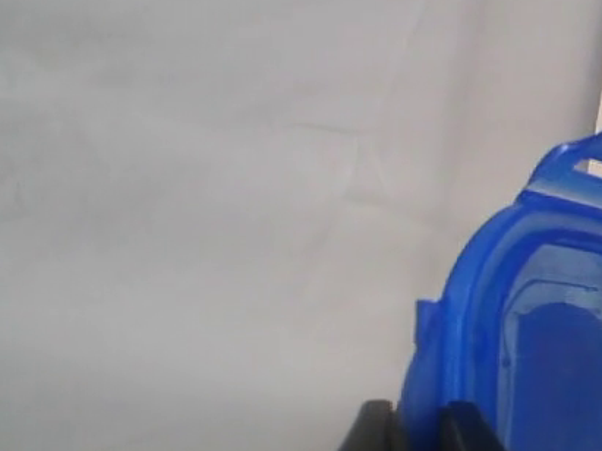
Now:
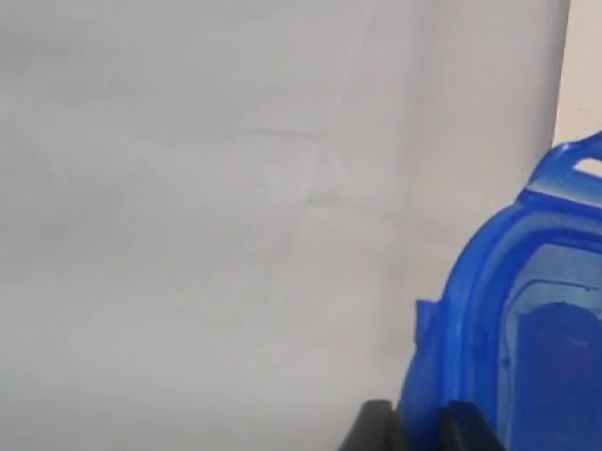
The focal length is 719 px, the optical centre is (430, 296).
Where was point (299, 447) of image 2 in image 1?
[323, 441]
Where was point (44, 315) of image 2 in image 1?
[81, 297]
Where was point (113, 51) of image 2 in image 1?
[162, 37]
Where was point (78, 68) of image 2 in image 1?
[126, 52]
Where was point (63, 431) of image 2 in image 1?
[94, 412]
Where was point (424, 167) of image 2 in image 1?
[460, 168]
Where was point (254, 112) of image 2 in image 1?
[296, 104]
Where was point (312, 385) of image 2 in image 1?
[339, 381]
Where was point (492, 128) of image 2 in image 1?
[531, 132]
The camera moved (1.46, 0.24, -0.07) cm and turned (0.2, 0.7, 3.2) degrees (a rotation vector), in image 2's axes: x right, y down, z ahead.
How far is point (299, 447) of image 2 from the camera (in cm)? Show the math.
In image 1: (323, 441)
Lens distortion: small
Corrected for the turn = (323, 441) rotated by (-0.2, -0.7, -3.2) degrees = (322, 450)
Disparity in x = 322 − 299 = 23 px
Pixels from centre = 322 − 430 = -108 px
Depth = (focal length × move right − pixels from centre × move ahead) ÷ disparity = (719 × 1.46 − (-108) × (-0.07)) ÷ 23 = (1049.74 − 7.56) ÷ 23 = 1042.18 ÷ 23 = 45.3 cm
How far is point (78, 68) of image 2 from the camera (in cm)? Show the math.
In image 1: (126, 52)
Lens distortion: small
Corrected for the turn = (126, 52) rotated by (-0.2, -0.7, -3.2) degrees = (103, 71)
Disparity in x = 103 − 78 = 25 px
Pixels from centre = 103 − 430 = -327 px
Depth = (focal length × move right − pixels from centre × move ahead) ÷ disparity = (719 × 1.46 − (-327) × (-0.07)) ÷ 25 = (1049.74 − 22.89) ÷ 25 = 1026.85 ÷ 25 = 41.1 cm
